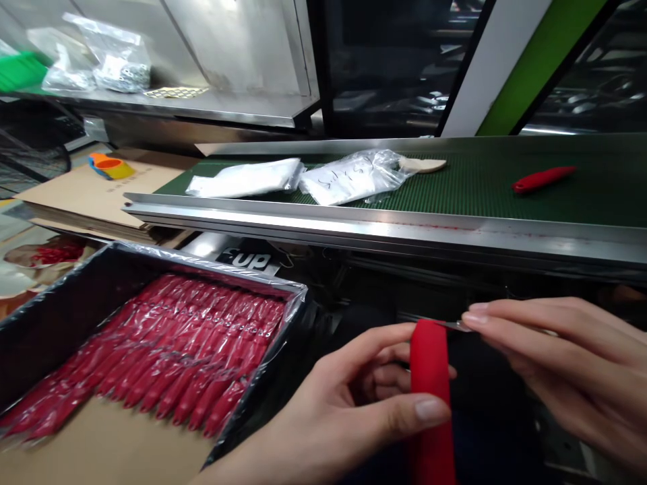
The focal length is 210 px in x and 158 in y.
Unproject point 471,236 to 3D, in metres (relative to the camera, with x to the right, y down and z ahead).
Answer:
(0.227, -0.014, 0.301)

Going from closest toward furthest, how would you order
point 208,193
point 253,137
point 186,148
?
1. point 208,193
2. point 253,137
3. point 186,148

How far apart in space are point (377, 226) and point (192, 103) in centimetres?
73.5

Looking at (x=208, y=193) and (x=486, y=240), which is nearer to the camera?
(x=486, y=240)

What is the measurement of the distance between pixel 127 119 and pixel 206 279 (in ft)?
2.822

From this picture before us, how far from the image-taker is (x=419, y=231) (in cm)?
33.0

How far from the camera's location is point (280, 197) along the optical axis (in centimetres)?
50.8

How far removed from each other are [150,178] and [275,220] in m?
0.713

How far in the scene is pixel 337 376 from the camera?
0.442 ft

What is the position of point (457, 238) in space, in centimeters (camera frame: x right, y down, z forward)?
(20.7, -0.9, 30.7)

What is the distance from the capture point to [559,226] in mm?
271

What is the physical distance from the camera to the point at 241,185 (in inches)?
20.07

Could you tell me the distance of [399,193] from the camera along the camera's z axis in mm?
416

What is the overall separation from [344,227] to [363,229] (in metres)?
0.038

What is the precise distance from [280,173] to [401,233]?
0.327 m

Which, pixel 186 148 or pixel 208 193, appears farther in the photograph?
pixel 186 148

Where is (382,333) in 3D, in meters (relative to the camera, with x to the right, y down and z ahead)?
(0.042, 0.083, 0.144)

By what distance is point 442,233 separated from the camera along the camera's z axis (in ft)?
1.047

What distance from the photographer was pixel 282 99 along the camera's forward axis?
570 millimetres

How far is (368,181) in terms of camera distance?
1.458ft

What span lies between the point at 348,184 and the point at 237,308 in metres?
0.493

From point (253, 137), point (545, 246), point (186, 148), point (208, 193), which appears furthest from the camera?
point (186, 148)
